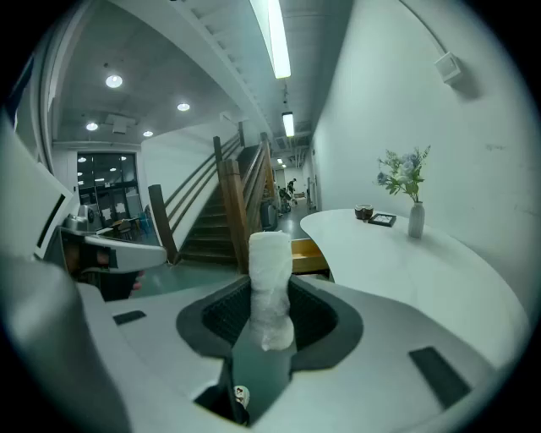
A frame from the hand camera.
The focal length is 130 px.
Give me the range from the camera to the small white wrapped cylinder at (270,288).

0.3 feet

Quick one: depth of the spot at (288,134)?

9.3 feet

Roughly how far is the spot at (281,208) from the small white wrapped cylinder at (270,288) in the actual scene?

13.0 feet

Find the distance between the spot at (196,257) and the spot at (183,183).

4.7 feet

What's the distance from my viewpoint to the spot at (270,127)?

9.9 feet

Which has the larger depth value, the spot at (228,133) or the spot at (353,154)?

The spot at (228,133)

